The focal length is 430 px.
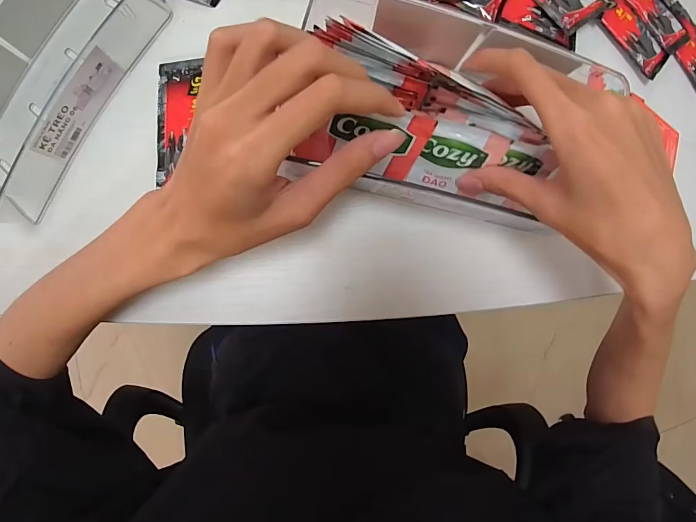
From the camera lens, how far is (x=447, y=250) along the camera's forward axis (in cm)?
29.3

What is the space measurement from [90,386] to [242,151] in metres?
1.097

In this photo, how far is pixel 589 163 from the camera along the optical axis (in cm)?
17.6

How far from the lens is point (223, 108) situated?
0.169 metres

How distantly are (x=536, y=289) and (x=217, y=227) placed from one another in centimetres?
23.0

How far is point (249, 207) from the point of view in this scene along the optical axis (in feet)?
0.632

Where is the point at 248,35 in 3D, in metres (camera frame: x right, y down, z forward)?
(-0.044, -0.095, 0.161)

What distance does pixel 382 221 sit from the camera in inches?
11.49

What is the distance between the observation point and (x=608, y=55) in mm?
299

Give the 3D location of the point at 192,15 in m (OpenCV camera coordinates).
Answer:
(-0.123, -0.185, 0.275)

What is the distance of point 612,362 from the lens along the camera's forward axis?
10.71 inches

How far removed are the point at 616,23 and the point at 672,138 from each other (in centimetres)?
12.0

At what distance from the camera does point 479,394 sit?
3.699 feet

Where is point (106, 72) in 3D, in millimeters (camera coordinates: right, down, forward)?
(-175, -129, 248)

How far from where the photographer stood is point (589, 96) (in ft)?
0.568
